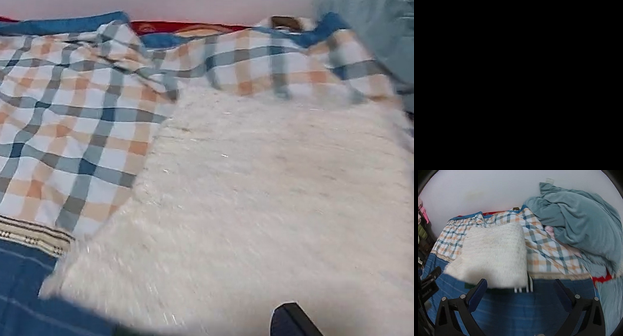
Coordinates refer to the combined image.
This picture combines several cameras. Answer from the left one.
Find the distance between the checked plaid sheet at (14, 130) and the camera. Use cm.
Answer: 54.4 cm
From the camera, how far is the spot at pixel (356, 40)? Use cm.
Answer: 71.7 cm
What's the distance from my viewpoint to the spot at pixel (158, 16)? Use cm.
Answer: 91.1 cm
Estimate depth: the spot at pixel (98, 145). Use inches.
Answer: 21.0 in
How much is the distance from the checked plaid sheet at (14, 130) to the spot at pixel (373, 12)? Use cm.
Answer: 81.6 cm
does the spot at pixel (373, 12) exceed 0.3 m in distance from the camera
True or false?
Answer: true
